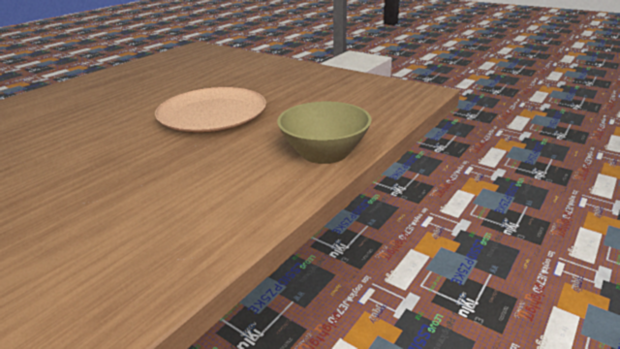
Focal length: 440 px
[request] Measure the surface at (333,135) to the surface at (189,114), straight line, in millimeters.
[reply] 229
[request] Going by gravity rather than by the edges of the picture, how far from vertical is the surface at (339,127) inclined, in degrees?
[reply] 33
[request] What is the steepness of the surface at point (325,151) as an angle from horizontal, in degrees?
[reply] 59
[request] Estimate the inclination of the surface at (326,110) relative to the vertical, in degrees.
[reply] 24
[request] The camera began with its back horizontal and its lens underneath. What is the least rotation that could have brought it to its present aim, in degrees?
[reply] 59
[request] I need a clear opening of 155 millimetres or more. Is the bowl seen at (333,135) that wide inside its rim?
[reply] No.
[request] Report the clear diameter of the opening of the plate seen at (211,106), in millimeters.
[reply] 157
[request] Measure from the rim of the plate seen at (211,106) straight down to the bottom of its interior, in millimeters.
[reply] 12
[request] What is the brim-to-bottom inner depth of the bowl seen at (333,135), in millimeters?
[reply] 43
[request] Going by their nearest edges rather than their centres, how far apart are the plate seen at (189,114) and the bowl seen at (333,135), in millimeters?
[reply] 75
